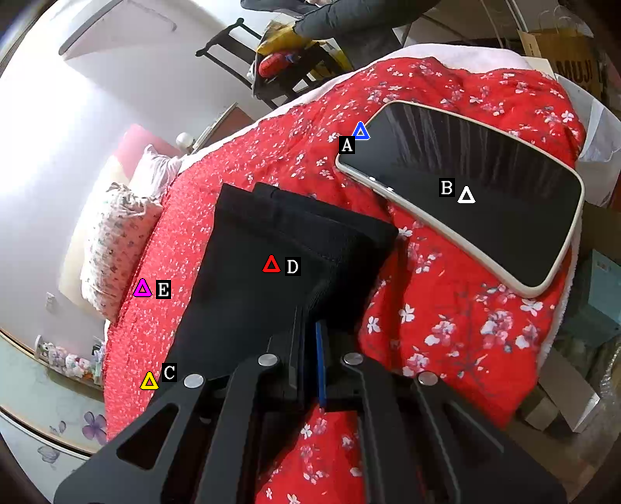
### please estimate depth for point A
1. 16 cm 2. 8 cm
1.

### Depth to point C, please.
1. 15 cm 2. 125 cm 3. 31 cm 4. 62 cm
3.

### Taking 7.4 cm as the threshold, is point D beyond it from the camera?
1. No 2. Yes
2.

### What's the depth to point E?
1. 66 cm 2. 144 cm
1.

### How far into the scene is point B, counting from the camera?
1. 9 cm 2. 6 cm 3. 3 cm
1.

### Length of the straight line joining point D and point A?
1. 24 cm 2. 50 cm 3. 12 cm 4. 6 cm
3.

